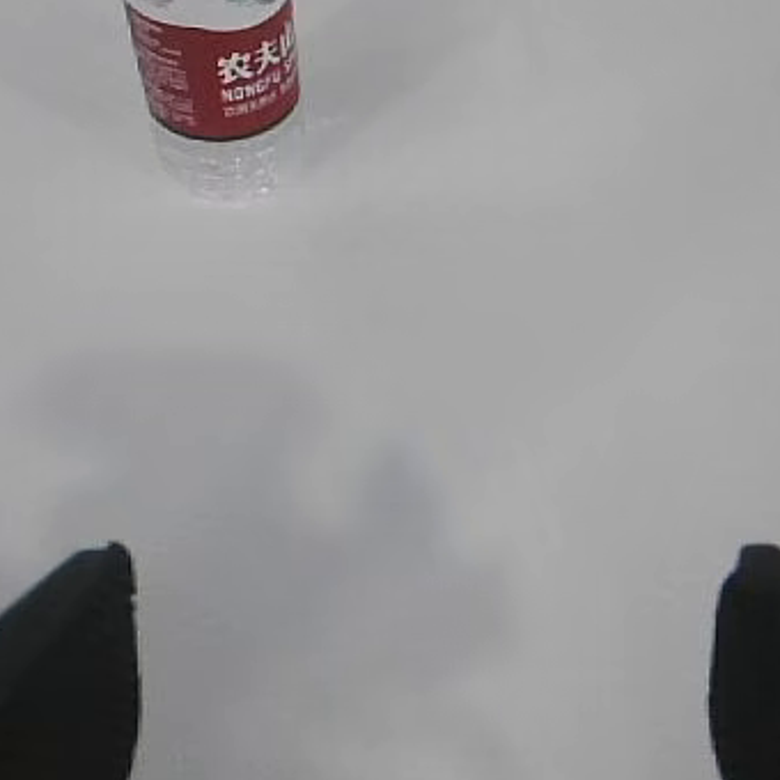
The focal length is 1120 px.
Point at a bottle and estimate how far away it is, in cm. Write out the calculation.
Location: (203, 26)
Opposite edges: (132, 23), (289, 9)
Size in pixels = sqrt((289 - 132)^2 + (23 - 9)^2) = 158 px
Real size ≈ 5.7 cm
Distance from the camera = focal length * real size / size in pixels = 1120 * 5.7 / 158 = 40.4 cm
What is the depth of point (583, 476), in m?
0.39
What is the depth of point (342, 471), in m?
0.39
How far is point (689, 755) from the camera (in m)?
0.33
